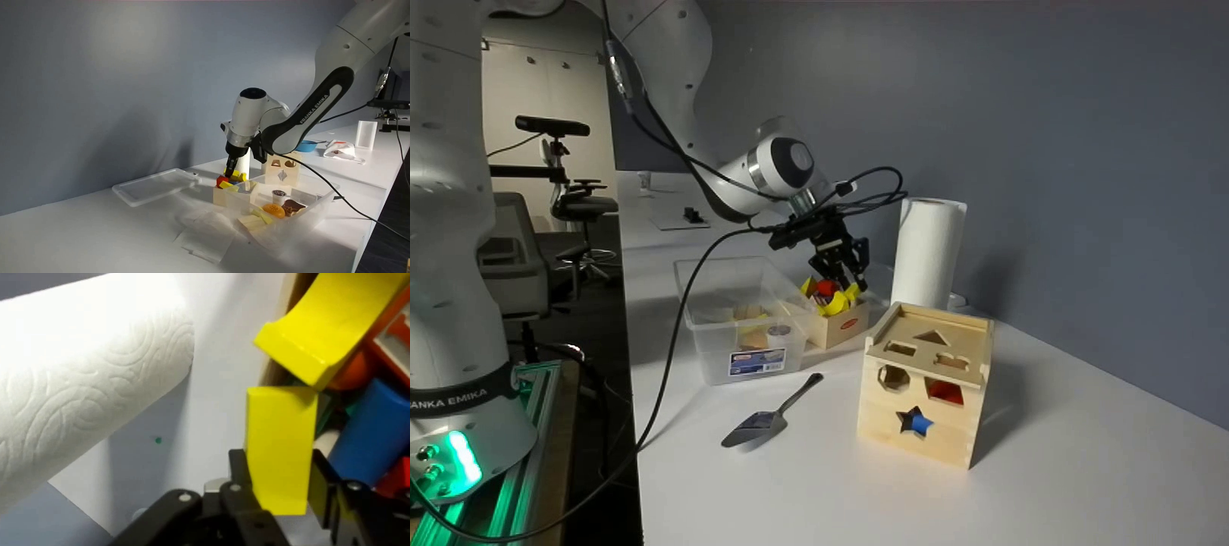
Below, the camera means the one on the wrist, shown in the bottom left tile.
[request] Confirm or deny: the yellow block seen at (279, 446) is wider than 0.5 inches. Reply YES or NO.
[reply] YES.
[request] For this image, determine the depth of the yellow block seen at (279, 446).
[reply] Close to 161 millimetres.
